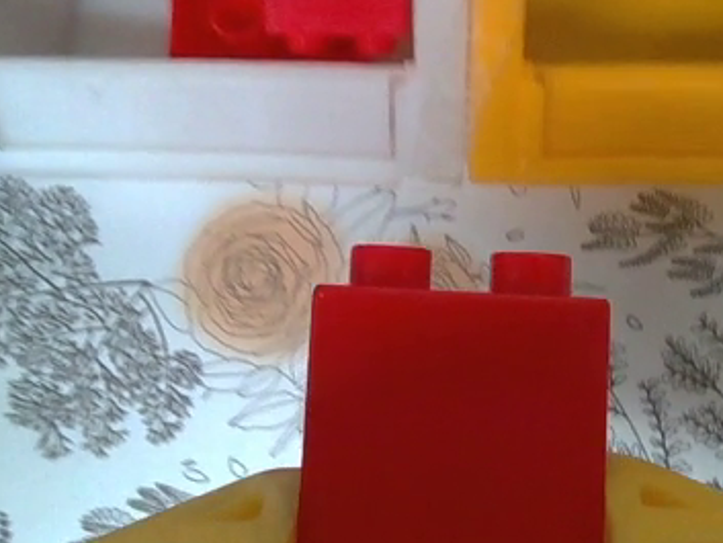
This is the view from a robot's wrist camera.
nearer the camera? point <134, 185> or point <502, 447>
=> point <502, 447>
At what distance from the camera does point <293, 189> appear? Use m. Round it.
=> 0.21 m
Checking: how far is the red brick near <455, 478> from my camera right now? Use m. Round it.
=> 0.08 m
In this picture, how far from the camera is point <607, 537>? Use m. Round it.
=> 0.08 m
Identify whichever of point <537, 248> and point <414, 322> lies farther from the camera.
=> point <537, 248>
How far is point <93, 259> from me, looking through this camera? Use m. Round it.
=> 0.21 m
